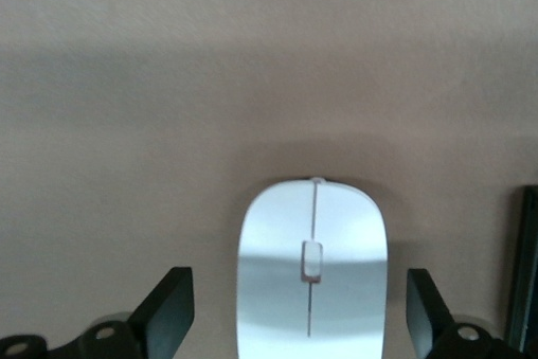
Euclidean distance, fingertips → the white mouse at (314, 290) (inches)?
0.6 in

